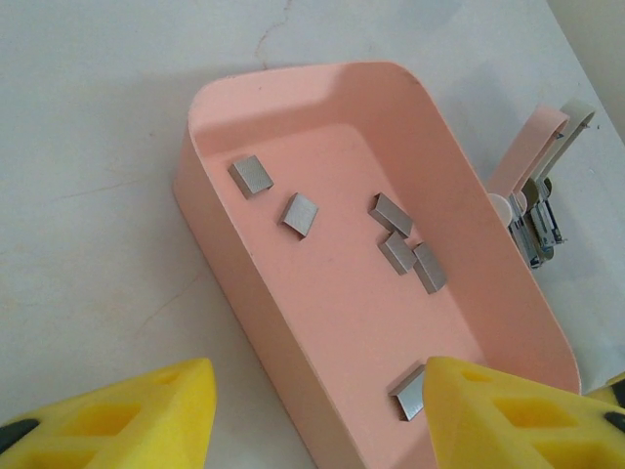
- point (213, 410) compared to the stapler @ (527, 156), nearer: point (213, 410)
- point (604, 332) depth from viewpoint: 0.307 metres
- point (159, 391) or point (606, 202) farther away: point (606, 202)
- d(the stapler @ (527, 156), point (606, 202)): 0.274 metres
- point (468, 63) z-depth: 0.330 metres
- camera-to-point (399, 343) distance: 0.182 metres
